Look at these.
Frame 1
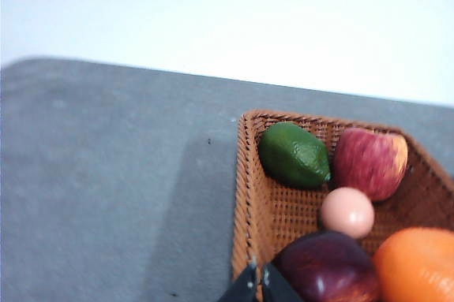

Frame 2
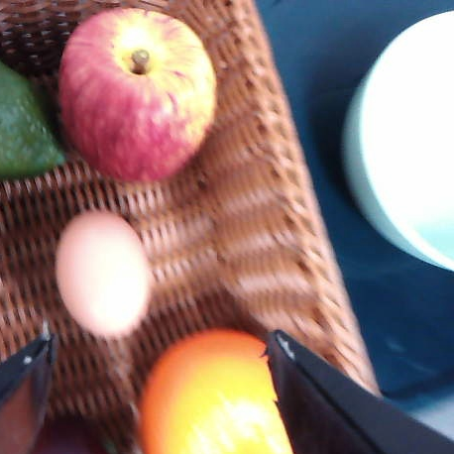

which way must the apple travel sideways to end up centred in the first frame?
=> left
